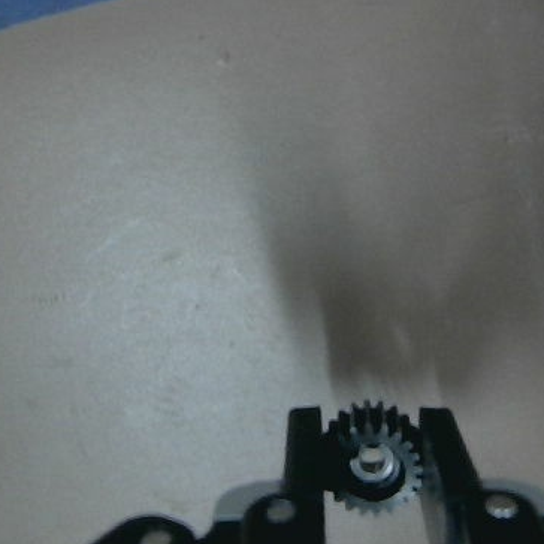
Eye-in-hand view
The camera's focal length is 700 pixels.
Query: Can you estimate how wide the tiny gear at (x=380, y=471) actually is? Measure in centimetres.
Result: 1.7
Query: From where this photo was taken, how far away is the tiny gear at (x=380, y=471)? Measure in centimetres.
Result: 14.8
